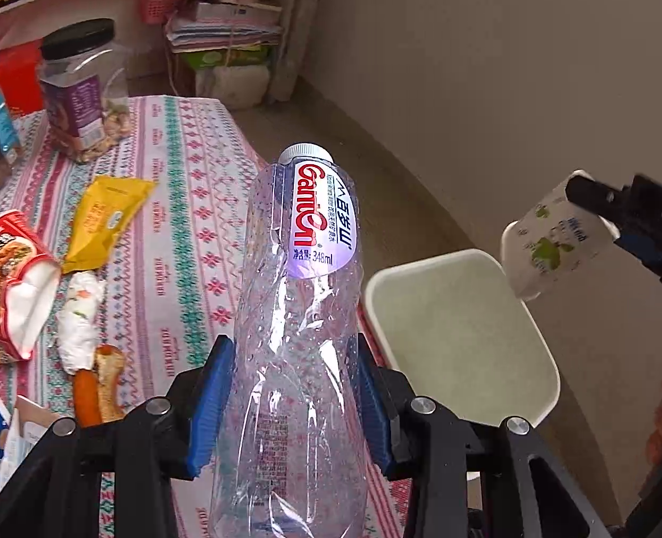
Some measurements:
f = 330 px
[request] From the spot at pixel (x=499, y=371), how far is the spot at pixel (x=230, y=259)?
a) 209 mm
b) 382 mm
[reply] b
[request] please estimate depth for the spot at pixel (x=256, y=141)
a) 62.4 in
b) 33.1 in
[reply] b
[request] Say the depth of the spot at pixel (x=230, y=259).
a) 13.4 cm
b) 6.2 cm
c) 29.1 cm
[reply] c
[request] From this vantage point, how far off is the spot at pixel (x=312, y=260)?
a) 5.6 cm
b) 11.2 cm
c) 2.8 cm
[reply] b
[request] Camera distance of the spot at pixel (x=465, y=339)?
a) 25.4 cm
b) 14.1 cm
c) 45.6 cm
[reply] c
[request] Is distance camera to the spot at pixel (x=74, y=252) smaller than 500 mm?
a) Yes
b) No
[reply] a
